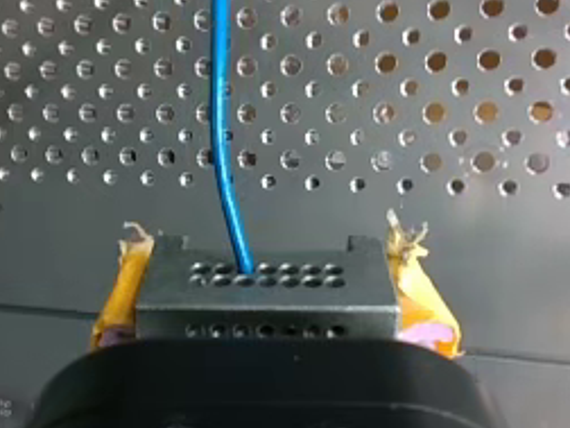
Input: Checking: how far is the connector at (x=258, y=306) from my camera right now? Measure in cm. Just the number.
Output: 10.8
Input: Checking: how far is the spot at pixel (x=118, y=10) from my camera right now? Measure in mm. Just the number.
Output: 339
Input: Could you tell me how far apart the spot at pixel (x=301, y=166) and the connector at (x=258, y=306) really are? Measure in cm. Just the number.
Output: 21.7
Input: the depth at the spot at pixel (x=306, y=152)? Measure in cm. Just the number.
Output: 32.0
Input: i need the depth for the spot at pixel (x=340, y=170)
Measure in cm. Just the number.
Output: 31.7
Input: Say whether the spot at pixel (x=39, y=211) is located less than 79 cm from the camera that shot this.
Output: Yes.
